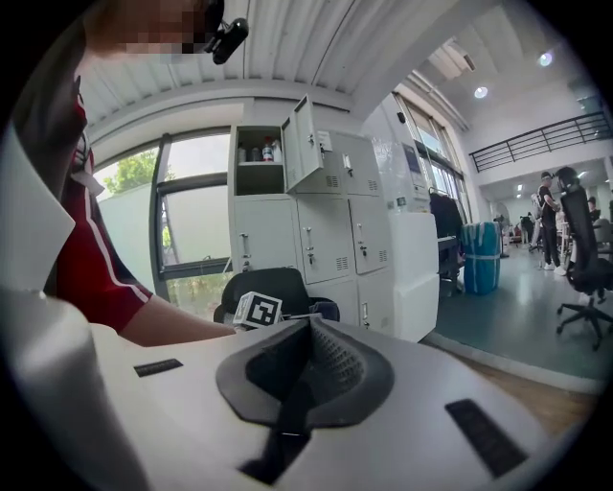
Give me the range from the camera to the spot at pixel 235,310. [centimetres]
52.2 cm
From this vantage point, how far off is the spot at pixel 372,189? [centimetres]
84.5 cm
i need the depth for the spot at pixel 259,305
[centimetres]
25.6 cm
